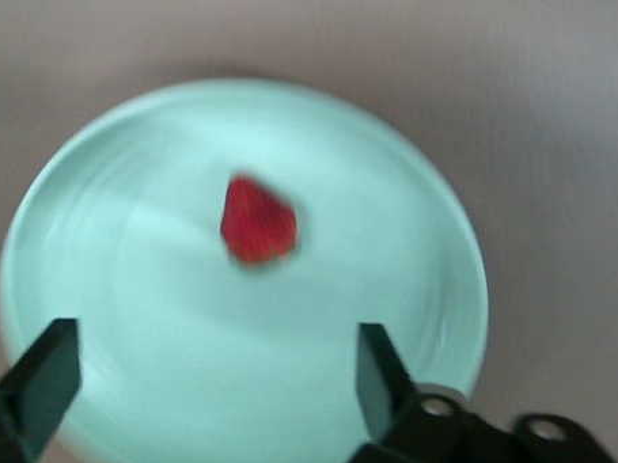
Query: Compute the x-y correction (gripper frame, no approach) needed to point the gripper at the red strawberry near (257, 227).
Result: Right by 0.012 m, then up by 0.032 m
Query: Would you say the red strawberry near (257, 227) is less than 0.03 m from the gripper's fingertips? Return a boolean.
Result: False
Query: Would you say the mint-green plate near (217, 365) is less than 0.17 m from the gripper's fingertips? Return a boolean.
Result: True
